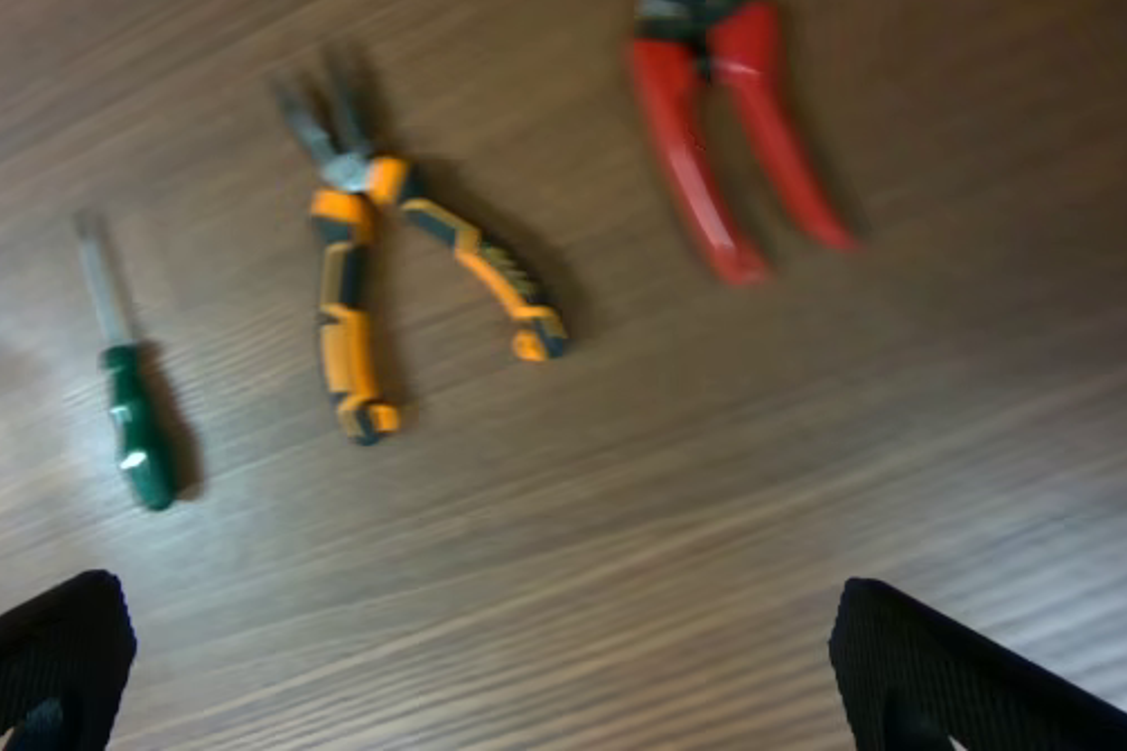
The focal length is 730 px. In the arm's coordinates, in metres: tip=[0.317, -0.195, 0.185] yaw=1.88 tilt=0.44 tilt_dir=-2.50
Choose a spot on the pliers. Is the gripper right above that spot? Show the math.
Pliers: at (706, 30)
Spot straight below the gripper: (561, 427)
Gap right in the image ≈ 0.053 m
Gap up in the image ≈ 0.147 m
Image right, in the arm's axes = (cos(yaw), sin(yaw)) = (cos(1.88), sin(1.88)) = (-0.304, 0.953)
Image up, in the arm's axes = (-sin(yaw), cos(yaw)) = (-0.953, -0.304)
Move = gap right × image right + gap up × image up = 0.053 × (-0.304, 0.953) + 0.147 × (-0.953, -0.304) = (-0.156, 0.006) m
New position = tip + move = (0.317, -0.195) + (-0.156, 0.006) = (0.161, -0.189) m
Distance to move = √((-0.156)² + 0.006²) = 0.156 m
Lined up (within 0.02 m)? 0.156 ≥ 0.02, so no
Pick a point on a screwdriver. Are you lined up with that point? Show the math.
Screwdriver: at (144, 447)
Spot straight below the gripper: (561, 427)
Gap right in the image ≈ -0.176 m
Gap up in the image ≈ -0.012 m
Image right, in the arm's axes = (cos(yaw), sin(yaw)) = (cos(1.88), sin(1.88)) = (-0.304, 0.953)
Image up, in the arm's axes = (-sin(yaw), cos(yaw)) = (-0.953, -0.304)
Move = gap right × image right + gap up × image up = -0.176 × (-0.304, 0.953) + (-0.012) × (-0.953, -0.304) = (0.065, -0.164) m
New position = tip + move = (0.317, -0.195) + (0.065, -0.164) = (0.382, -0.359) m
Distance to move = √(0.065² + (-0.164)²) = 0.176 m
Lined up (within 0.02 m)? 0.176 ≥ 0.02, so no
